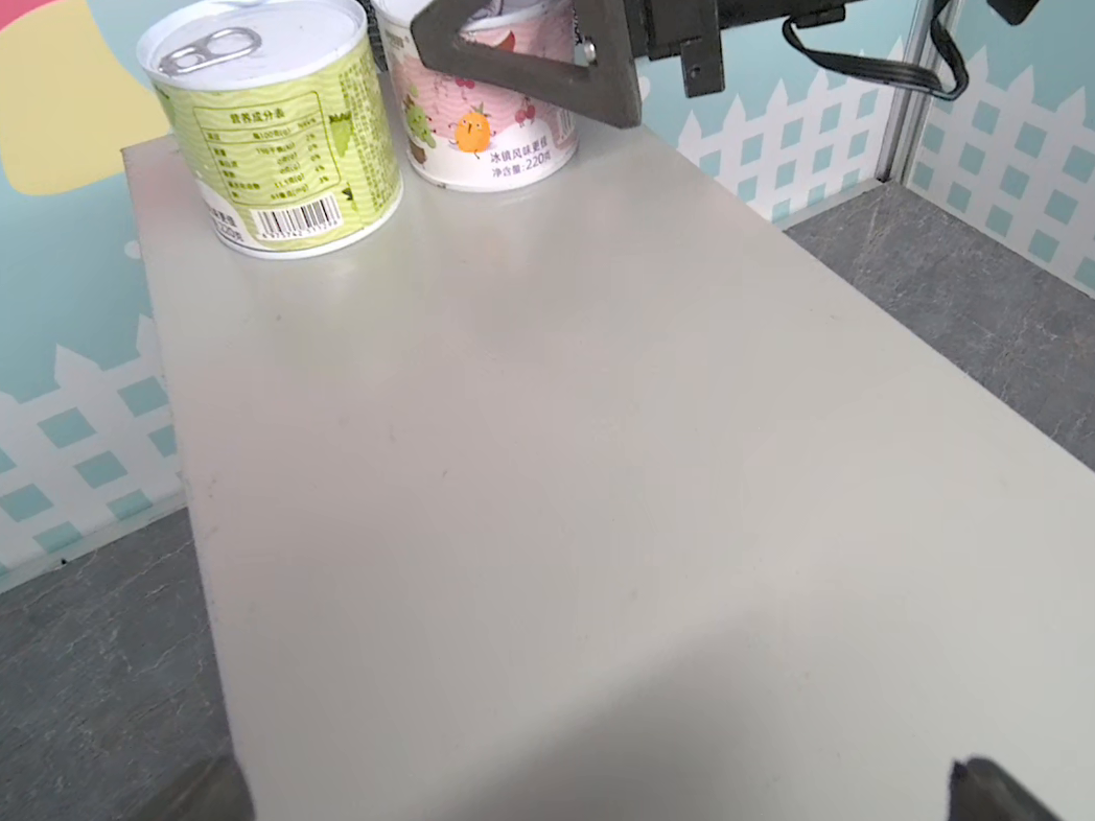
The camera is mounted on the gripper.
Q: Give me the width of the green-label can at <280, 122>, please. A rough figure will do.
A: 7 cm
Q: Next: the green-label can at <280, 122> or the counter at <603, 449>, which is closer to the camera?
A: the counter
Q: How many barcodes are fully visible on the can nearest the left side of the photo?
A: One barcode is fully visible on that can.
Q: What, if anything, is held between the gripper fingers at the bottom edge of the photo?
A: The gripper fingers at the bottom edge do not appear to be holding anything.
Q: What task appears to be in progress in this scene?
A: The task appears to involve a robot handling cans on a flat surface, although the exact goal is not clear from the photo.
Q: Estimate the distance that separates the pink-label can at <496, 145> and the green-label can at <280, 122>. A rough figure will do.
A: 8 cm
